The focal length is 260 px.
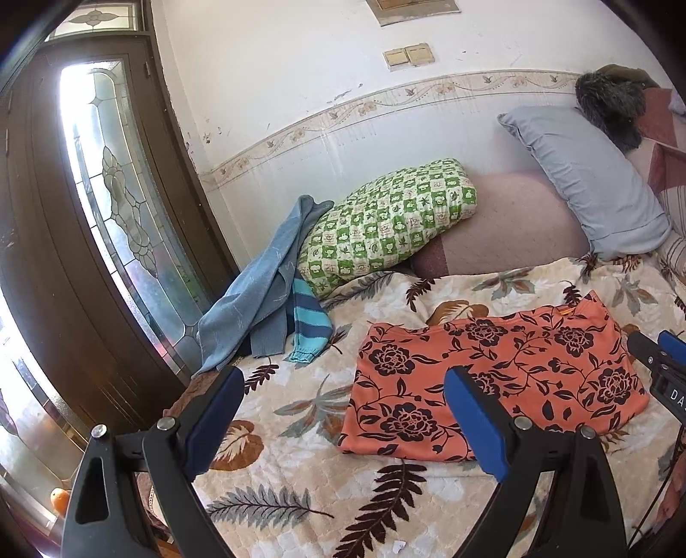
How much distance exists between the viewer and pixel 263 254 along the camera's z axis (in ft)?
2.25

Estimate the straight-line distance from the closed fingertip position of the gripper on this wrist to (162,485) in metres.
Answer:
0.10

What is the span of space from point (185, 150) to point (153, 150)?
174mm

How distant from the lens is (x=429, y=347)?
1.396 ft

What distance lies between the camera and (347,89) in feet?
2.49

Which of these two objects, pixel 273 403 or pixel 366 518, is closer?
pixel 366 518

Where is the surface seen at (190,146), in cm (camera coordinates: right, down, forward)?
(-72.7, -71.6, 95.9)

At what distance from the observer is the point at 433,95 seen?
2.248ft

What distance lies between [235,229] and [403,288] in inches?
38.46

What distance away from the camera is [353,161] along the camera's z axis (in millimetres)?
909

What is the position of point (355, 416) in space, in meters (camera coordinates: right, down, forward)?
(0.019, 0.169, 0.339)

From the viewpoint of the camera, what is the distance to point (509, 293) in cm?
50.8

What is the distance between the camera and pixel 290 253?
670 millimetres

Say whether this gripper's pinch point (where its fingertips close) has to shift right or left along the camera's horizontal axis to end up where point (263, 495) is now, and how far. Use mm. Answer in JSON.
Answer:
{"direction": "left", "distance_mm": 112}

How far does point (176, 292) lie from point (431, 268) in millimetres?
953

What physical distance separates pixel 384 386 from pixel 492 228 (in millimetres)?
509

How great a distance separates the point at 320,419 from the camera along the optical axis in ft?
1.29

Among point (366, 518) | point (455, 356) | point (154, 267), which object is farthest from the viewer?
point (154, 267)

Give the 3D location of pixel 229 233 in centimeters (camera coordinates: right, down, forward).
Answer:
(-56.0, -30.9, 119.7)

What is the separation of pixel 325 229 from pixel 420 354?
0.43 m

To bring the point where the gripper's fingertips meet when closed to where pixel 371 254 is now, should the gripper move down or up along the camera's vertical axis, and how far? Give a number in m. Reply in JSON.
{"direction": "up", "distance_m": 0.136}

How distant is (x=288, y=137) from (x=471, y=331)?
0.97 metres

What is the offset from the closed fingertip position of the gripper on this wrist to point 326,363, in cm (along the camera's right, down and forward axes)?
(-3.0, 10.0, 38.2)

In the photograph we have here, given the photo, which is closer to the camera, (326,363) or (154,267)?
(326,363)

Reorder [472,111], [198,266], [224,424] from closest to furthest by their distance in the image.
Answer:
[224,424] < [472,111] < [198,266]

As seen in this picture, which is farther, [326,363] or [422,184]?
[422,184]

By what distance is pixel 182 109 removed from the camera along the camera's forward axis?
879 millimetres
